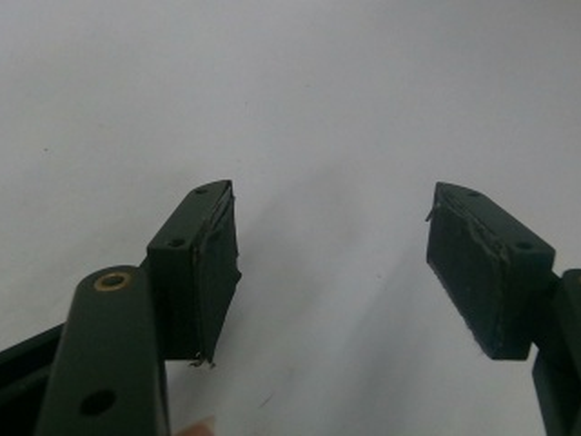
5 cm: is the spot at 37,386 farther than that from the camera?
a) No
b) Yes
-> b
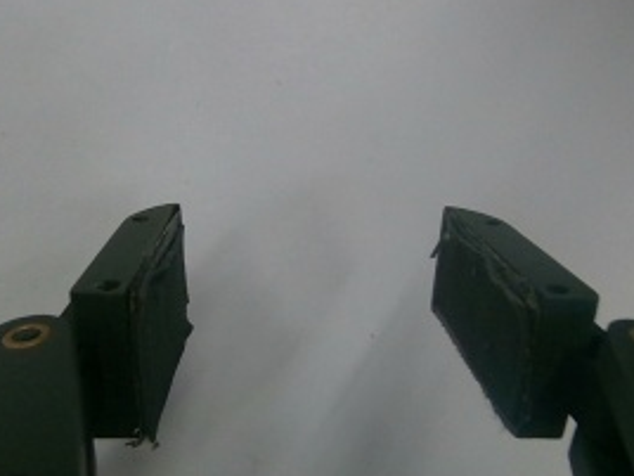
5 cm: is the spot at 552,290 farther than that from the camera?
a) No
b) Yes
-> b
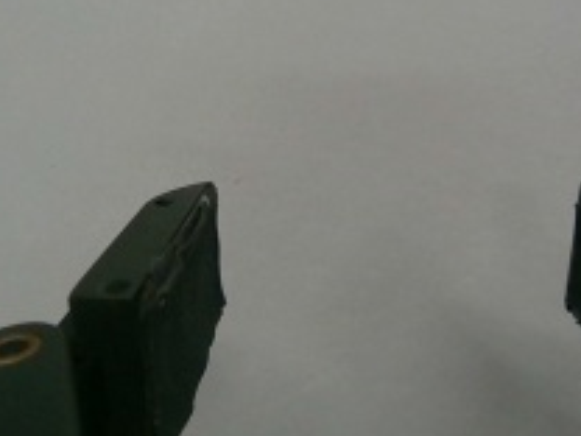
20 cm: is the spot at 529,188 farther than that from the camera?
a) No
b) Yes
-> a
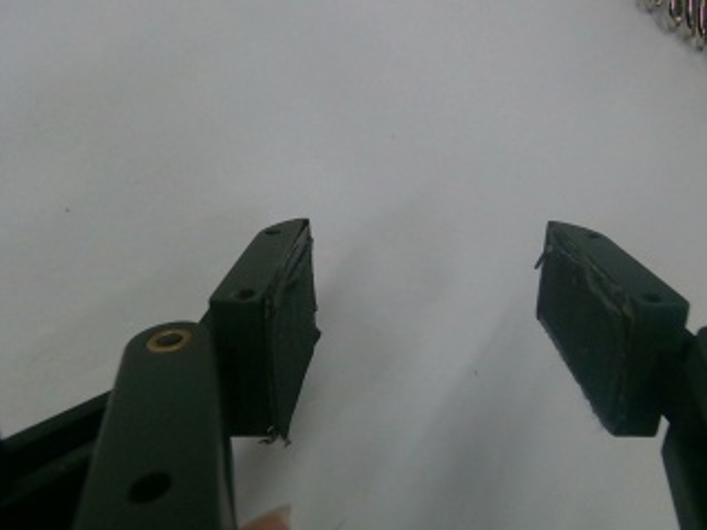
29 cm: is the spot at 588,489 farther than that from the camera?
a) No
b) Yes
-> a
